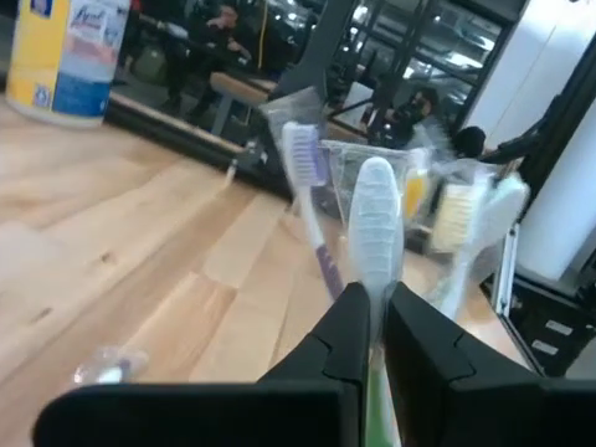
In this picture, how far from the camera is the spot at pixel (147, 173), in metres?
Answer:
approx. 0.509 metres
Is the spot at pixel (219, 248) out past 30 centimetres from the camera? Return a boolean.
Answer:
true
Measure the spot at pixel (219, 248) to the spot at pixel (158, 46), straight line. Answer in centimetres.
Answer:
approx. 462.3 centimetres
